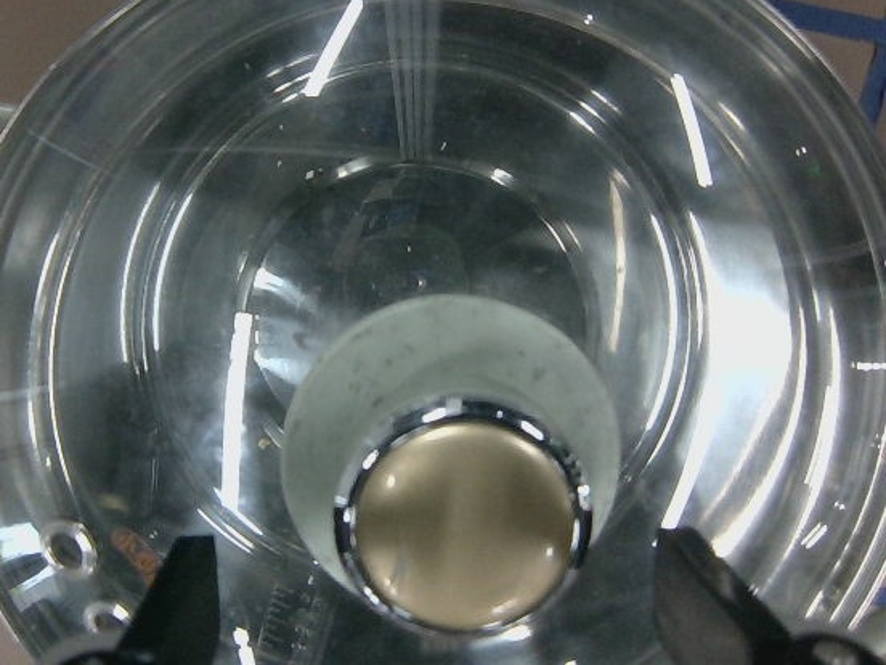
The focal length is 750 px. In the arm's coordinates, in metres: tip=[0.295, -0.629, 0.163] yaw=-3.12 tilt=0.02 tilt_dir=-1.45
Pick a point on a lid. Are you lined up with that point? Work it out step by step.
Lid: pixel (377, 103)
Spot straight below the gripper: (430, 548)
Offset right in the picture ≈ -0.009 m
Offset up in the picture ≈ 0.108 m
Picture right, in the arm's axes = (cos(yaw), sin(yaw)) = (cos(-3.12), sin(-3.12)) = (-1.000, -0.022)
Picture up, in the arm's axes = (-sin(yaw), cos(yaw)) = (0.022, -1.000)
Move = offset right × picture right + offset up × picture up = -0.009 × (-1.000, -0.022) + 0.108 × (0.022, -1.000) = (0.011, -0.108) m
Goal = tip + move = (0.295, -0.629) + (0.011, -0.108) = (0.306, -0.737) m
Distance to move = √(0.011² + (-0.108)²) = 0.109 m
Lined up (within 0.02 m)? 0.109 ≥ 0.02, so no
